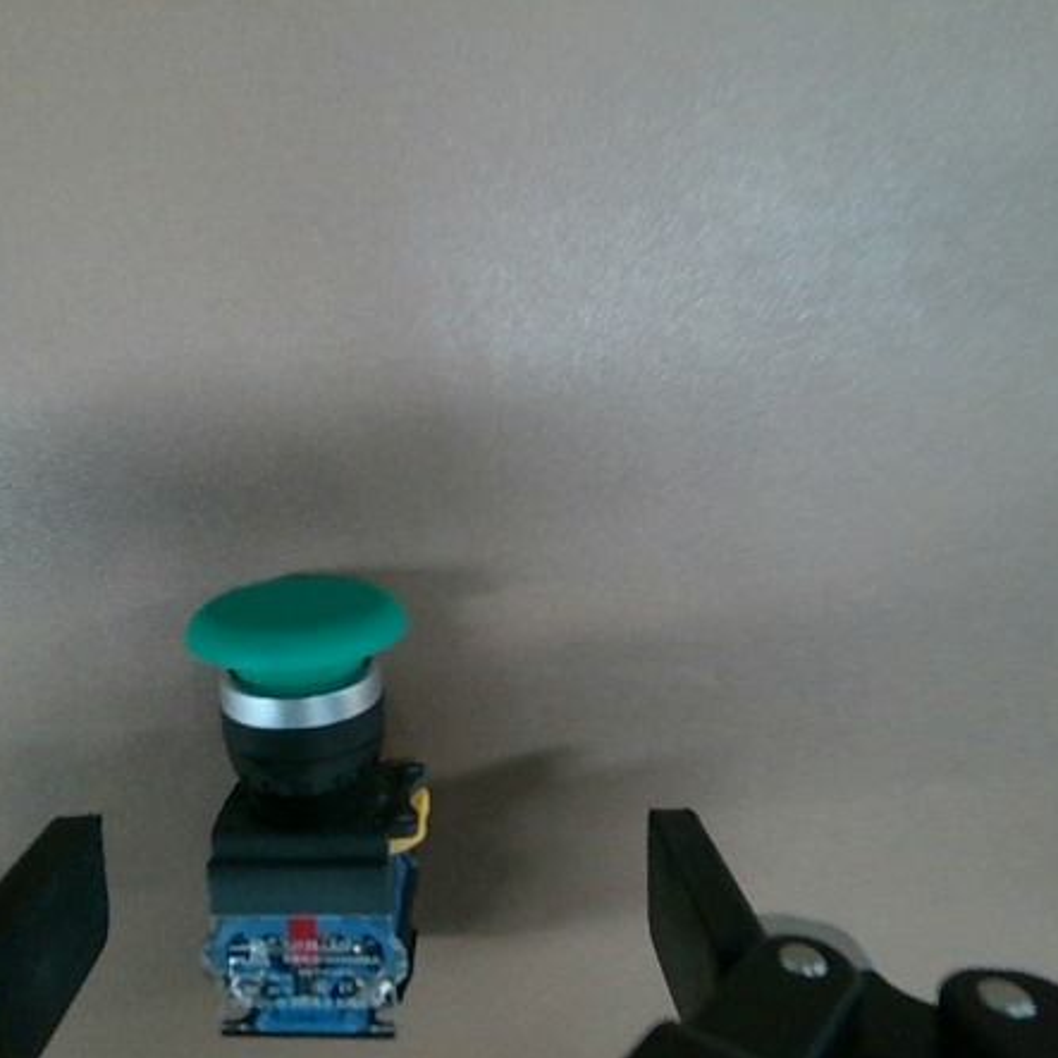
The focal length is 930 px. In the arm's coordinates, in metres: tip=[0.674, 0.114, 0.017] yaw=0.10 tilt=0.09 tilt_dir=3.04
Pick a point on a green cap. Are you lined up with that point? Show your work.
Green cap: pixel (292, 634)
Going straight down, the gripper lands at: (377, 829)
Offset right in the picture ≈ -0.015 m
Offset up in the picture ≈ 0.036 m
Picture right, in the arm's axes = (cos(yaw), sin(yaw)) = (cos(0.10), sin(0.10)) = (0.995, 0.100)
Picture up, in the arm's axes = (-sin(yaw), cos(yaw)) = (-0.100, 0.995)
Move = offset right × picture right + offset up × picture up = -0.015 × (0.995, 0.100) + 0.036 × (-0.100, 0.995) = (-0.019, 0.034) m
New position = tip + move = (0.674, 0.114) + (-0.019, 0.034) = (0.655, 0.148) m
Length of the move = √((-0.019)² + 0.034²) = 0.039 m
Lined up (within 0.02 m)? 0.039 ≥ 0.02, so no
